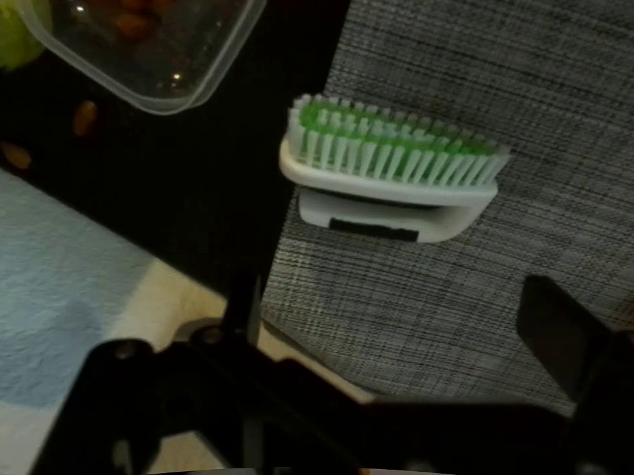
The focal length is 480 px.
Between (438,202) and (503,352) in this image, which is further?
(503,352)

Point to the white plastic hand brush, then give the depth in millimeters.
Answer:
(392, 165), 217 millimeters

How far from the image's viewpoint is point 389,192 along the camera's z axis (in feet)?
0.732

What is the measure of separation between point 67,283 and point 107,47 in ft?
0.525

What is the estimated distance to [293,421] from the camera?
8.3 cm

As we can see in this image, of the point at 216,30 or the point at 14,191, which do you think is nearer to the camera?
the point at 216,30

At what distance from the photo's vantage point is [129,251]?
303 mm

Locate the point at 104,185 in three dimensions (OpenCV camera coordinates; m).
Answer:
(-0.124, -0.031, 0.279)

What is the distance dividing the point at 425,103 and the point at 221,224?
13.3 cm

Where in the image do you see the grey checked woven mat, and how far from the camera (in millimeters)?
(584,152), 243 millimeters

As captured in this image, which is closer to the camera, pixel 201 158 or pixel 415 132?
pixel 415 132

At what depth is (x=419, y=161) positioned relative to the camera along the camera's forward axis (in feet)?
0.712

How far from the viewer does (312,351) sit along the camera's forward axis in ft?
1.077

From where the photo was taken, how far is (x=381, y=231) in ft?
0.838

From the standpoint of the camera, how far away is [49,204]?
290 mm

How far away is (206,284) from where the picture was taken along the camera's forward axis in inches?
12.29

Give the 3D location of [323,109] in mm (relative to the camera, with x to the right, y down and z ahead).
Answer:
(3, -59, 222)

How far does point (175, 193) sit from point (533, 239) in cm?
20.3

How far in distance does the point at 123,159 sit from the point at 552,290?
0.224 meters

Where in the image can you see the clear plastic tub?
(161, 106)
